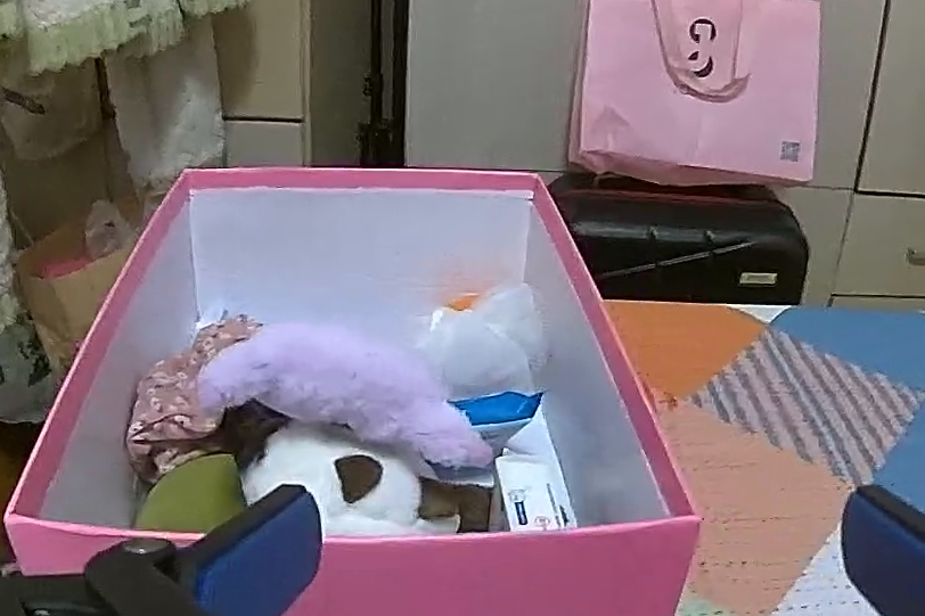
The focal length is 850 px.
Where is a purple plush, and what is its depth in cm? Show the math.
Location: (346, 391)
Edges: (217, 356), (465, 415)
Apparent size = √((465 - 217)² + (415 - 356)²) = 255 px
Real size ≈ 8.9 cm
Depth = focal length · real size / apparent size = 850 · 8.9 / 255 = 29.7 cm
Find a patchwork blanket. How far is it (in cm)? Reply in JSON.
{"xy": [849, 415], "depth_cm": 47.8}
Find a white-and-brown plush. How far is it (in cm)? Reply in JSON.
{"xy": [346, 489], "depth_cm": 29.1}
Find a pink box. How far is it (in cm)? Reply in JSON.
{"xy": [381, 597], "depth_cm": 22.1}
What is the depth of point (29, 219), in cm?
125.1
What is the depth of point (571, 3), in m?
1.110
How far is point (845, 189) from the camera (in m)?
1.279
